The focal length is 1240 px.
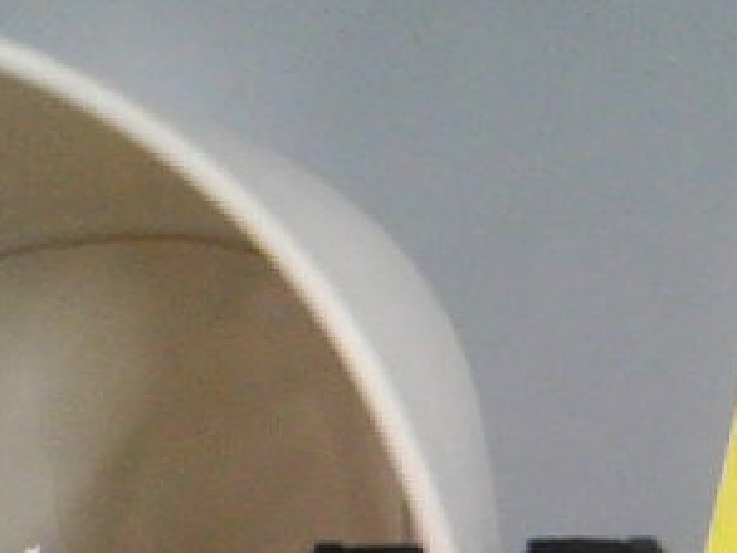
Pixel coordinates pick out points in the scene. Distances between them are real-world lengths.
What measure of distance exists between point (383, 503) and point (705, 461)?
1034mm

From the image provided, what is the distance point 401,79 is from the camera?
1416 millimetres

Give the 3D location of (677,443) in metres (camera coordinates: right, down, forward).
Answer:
(0.297, 0.161, 1.173)

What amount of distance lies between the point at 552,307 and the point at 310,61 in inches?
16.57

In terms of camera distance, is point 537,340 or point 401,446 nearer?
point 401,446

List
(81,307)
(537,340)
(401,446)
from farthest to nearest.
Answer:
(537,340)
(81,307)
(401,446)

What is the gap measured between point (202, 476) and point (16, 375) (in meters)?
0.032

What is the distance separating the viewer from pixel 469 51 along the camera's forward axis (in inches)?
55.81

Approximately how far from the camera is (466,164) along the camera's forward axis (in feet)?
4.430

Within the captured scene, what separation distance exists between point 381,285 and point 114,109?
0.030 metres

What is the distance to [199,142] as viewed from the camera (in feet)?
0.370

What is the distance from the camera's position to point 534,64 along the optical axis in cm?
141.5

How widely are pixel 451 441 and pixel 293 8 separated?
1406 millimetres

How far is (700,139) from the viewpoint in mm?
1342

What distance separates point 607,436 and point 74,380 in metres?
1.059

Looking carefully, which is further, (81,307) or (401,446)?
(81,307)

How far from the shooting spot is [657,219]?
1.298 m

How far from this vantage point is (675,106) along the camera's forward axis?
137.2 cm

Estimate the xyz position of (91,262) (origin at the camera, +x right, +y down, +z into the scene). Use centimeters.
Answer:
(-4.1, -0.2, 19.1)

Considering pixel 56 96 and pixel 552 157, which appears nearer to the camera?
pixel 56 96

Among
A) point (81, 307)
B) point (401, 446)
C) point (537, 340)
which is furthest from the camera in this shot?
point (537, 340)

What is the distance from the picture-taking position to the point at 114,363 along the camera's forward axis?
19.9 cm

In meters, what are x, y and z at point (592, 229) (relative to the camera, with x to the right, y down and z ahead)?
(0.235, -0.049, 1.292)
